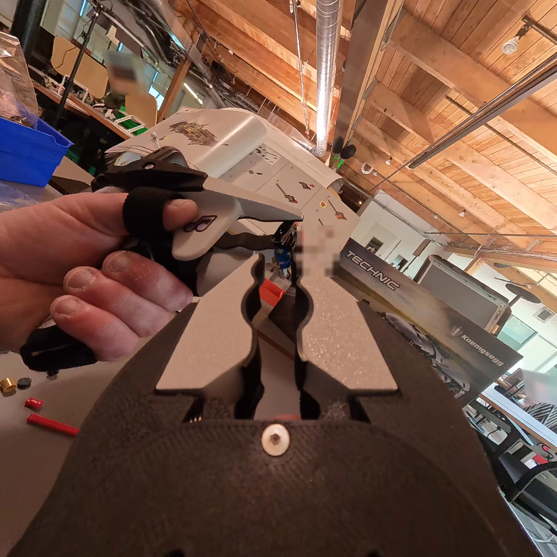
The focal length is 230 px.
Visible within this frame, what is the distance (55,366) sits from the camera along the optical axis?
4.78 inches

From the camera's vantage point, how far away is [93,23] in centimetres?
157.0

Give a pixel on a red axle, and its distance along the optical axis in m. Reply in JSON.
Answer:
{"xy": [52, 425], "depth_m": 0.176}

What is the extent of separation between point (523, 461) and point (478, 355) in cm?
270.5

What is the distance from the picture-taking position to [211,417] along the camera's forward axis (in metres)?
0.056

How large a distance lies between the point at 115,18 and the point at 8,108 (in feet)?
6.854

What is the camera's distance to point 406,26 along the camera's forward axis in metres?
2.637

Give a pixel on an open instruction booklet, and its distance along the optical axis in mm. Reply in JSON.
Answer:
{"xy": [241, 144], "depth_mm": 419}

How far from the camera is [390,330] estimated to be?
8.2 cm

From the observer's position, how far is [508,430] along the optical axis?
178.6 cm

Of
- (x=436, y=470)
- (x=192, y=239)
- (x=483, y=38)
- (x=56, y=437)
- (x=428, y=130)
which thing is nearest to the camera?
(x=436, y=470)

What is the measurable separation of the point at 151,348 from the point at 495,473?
250.5cm

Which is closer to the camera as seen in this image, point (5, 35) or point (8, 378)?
point (8, 378)

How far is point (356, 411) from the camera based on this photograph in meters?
0.062

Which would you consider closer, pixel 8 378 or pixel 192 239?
pixel 192 239

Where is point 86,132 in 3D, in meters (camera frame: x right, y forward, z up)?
(-1.634, 1.987, 1.239)

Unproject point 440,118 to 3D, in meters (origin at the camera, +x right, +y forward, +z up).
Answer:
(2.557, 3.695, 2.530)

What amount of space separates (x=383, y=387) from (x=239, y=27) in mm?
6766

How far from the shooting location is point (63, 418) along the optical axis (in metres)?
0.187

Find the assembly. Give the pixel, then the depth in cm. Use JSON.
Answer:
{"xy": [285, 238], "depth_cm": 14.7}
